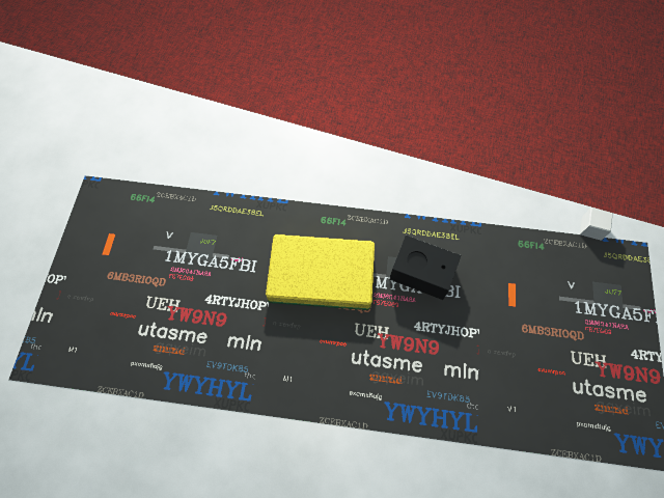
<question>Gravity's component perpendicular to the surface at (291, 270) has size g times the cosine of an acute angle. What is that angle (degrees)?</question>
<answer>~0 deg</answer>
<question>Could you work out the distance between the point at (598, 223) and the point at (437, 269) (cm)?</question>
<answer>~19.9 centimeters</answer>
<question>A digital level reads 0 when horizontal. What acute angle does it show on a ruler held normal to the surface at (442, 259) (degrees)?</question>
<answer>~89 deg</answer>
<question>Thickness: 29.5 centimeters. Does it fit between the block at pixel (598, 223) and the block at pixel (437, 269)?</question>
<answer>no</answer>
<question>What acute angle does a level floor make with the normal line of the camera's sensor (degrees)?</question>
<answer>~66 deg</answer>
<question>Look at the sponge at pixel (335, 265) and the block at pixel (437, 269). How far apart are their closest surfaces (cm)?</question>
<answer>~2.0 centimeters</answer>
